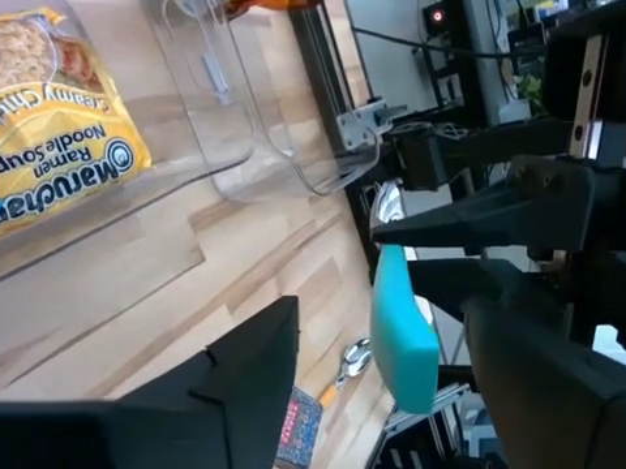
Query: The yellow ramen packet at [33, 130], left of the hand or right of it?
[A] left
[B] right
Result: A
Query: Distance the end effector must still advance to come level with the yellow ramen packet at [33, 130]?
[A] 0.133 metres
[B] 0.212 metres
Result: A
